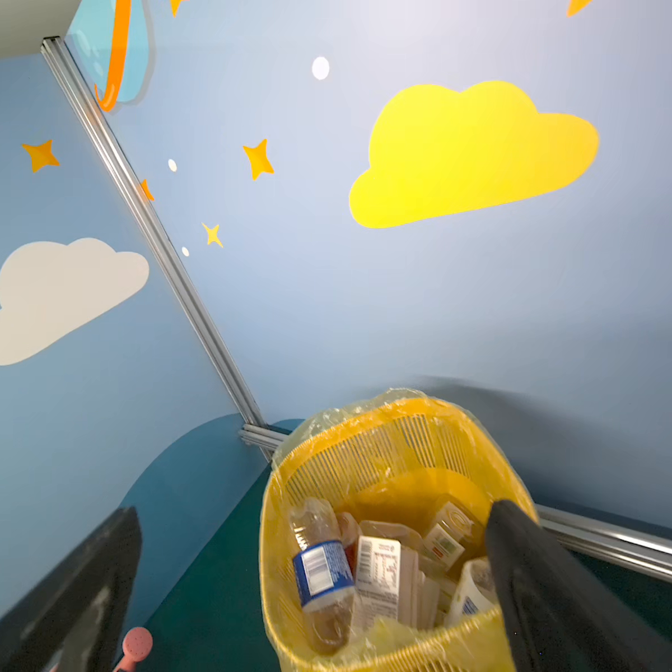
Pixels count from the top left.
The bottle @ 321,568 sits 35 cm from the camera.
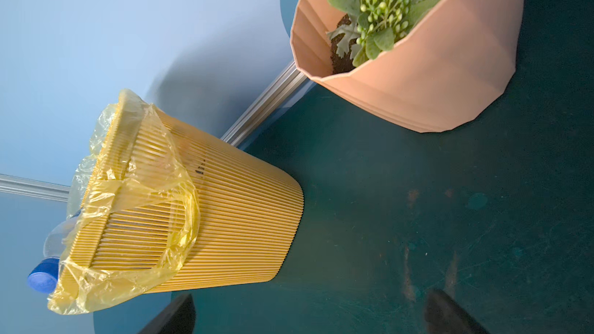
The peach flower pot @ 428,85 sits 21 cm from the camera.
